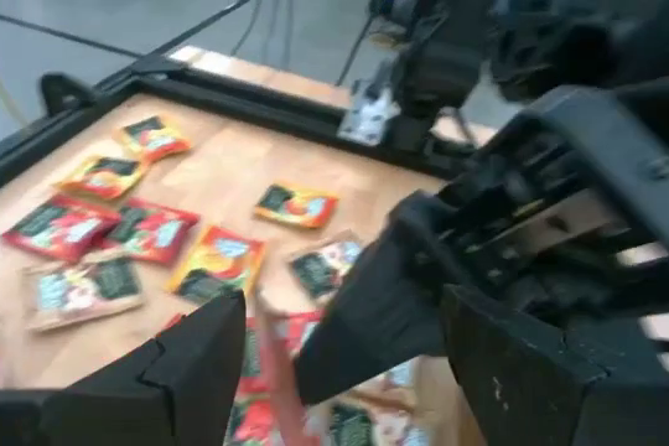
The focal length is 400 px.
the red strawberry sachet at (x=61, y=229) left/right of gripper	left
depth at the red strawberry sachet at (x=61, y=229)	34 centimetres
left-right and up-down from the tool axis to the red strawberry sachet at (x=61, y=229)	left: 22 centimetres, down: 6 centimetres
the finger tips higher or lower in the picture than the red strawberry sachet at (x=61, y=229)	lower
